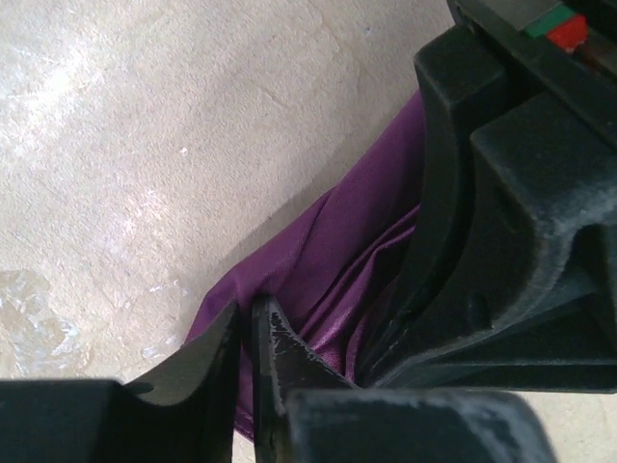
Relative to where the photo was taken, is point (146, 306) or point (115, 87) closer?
point (115, 87)

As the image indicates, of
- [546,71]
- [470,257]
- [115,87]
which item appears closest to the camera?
[546,71]

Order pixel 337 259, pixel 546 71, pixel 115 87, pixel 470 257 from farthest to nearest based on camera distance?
1. pixel 337 259
2. pixel 115 87
3. pixel 470 257
4. pixel 546 71

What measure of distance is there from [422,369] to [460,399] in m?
0.102

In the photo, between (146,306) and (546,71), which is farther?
(146,306)

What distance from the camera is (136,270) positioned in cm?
14.4

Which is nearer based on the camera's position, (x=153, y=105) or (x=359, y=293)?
(x=153, y=105)

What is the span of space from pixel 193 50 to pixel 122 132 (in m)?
0.034

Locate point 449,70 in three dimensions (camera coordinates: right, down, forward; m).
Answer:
(0.025, -0.029, 0.077)

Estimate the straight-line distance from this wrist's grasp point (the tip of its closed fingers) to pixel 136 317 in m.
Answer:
0.045

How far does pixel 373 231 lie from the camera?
0.146 metres

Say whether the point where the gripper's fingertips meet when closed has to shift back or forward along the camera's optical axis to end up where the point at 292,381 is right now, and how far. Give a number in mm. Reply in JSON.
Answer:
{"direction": "back", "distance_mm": 68}

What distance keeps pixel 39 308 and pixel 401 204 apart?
13.5 cm

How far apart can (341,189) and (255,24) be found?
0.191 feet

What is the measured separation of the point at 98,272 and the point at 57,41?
0.247ft

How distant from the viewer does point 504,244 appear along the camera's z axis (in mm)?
74

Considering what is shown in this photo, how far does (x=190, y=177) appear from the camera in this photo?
5.41 inches

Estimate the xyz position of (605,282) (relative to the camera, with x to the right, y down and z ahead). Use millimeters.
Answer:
(49, 8, 72)

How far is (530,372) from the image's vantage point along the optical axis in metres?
0.131

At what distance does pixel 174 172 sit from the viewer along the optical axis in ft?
0.445

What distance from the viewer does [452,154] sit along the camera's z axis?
0.276 ft

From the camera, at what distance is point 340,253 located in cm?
14.6

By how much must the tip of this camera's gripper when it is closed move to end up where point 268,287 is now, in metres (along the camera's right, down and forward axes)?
(0.006, -0.007, -0.003)

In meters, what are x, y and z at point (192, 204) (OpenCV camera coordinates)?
(-0.040, -0.009, 0.140)

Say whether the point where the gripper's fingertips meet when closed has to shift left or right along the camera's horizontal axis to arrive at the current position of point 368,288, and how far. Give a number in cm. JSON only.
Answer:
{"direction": "right", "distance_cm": 4.1}

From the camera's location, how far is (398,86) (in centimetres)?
14.0

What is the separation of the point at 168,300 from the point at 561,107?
0.132 metres
